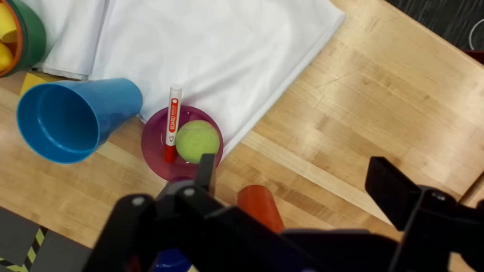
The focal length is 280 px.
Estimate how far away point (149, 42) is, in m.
0.410
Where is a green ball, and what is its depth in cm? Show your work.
Position in the image: (197, 139)
Endpoints: (177, 150), (217, 130)
Size in the image = sqrt((217 - 177)**2 + (150 - 130)**2) = 45 px
True size ~ 6.3 cm
Depth = focal length * true size / size in the image = 280 * 6.3 / 45 = 39.2 cm
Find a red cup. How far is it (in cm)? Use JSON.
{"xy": [260, 207], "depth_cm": 39.1}
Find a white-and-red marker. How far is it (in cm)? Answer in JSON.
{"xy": [173, 117], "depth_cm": 37.8}
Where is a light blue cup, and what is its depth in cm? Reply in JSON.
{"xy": [117, 99], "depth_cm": 34.2}
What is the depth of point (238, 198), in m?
0.458
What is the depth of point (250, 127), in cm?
43.8
